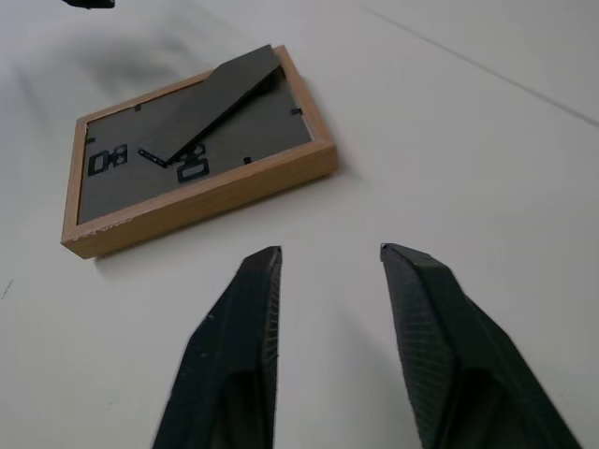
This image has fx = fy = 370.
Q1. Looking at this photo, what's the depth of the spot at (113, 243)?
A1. 0.206 metres

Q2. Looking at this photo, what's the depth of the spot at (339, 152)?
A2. 0.222 metres

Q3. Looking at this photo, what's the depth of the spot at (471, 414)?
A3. 0.061 metres

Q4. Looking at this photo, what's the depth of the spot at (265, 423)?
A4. 0.065 metres

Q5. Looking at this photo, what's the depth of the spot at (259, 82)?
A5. 0.236 metres

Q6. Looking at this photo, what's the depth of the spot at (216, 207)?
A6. 0.207 metres

